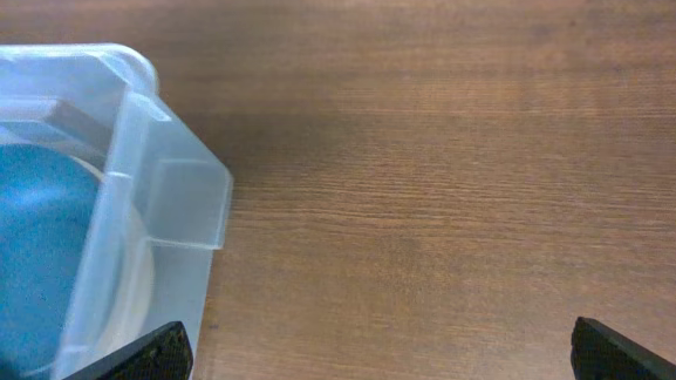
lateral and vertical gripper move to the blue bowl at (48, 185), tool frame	Left 25.7cm, down 4.0cm
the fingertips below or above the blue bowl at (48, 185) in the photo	Below
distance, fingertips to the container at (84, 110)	28.6cm
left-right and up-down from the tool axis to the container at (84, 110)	Left 20.5cm, up 2.0cm
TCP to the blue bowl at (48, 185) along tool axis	20.3cm
